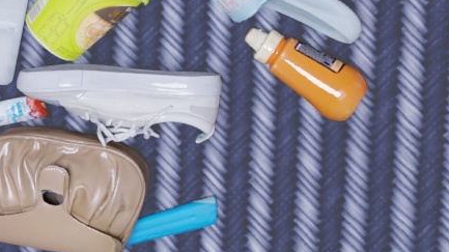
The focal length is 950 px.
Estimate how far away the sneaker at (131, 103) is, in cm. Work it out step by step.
Opposite edges: (16, 85), (219, 99)
Physical span parallel to the image plane ≈ 24.1 cm
Span in pixels = sqrt((219 - 16)^2 + (99 - 85)^2) = 203 px
Distance from the camera = focal length * physical span / span in pixels = 950 * 24.1 / 203 = 112.8 cm
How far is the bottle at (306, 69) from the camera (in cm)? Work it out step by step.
Opposite edges: (246, 33), (358, 104)
Physical span parallel to the image plane ≈ 15.5 cm
Span in pixels = sqrt((358 - 246)^2 + (104 - 33)^2) = 133 px
Distance from the camera = focal length * physical span / span in pixels = 950 * 15.5 / 133 = 110.7 cm
